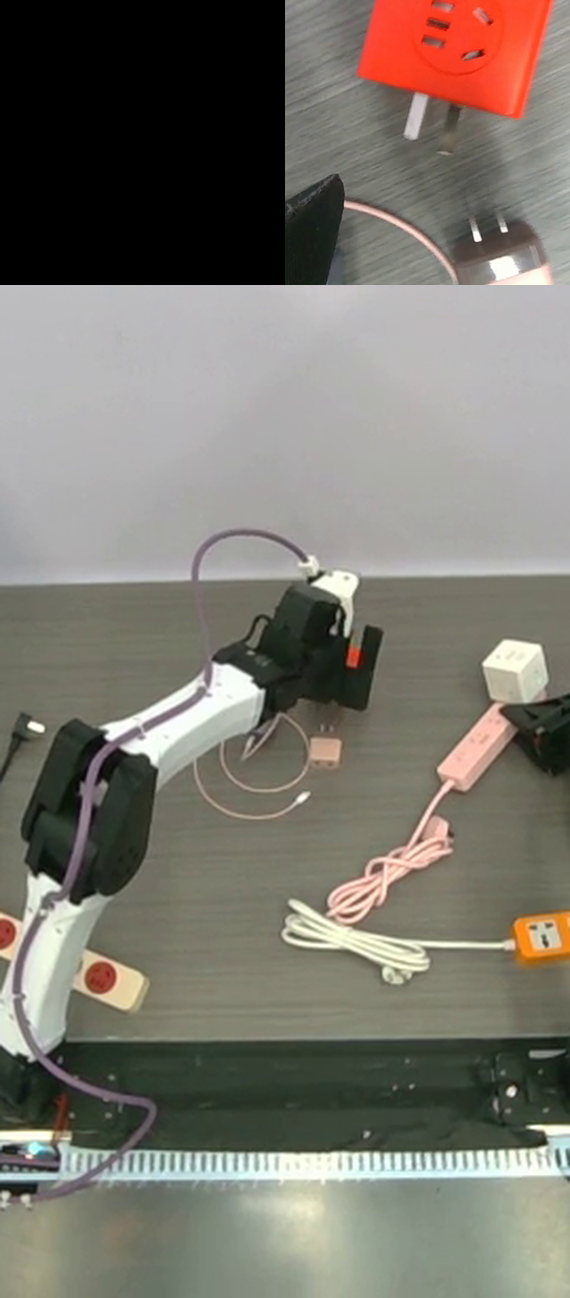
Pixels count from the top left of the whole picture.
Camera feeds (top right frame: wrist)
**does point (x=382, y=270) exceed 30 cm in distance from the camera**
no

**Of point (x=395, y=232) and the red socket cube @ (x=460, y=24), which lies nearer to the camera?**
the red socket cube @ (x=460, y=24)

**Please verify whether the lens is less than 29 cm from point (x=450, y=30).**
yes

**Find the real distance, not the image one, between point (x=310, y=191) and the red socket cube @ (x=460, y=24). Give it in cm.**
7.3 cm

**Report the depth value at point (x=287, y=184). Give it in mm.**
205 mm

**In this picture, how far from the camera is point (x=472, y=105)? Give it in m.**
0.143 m

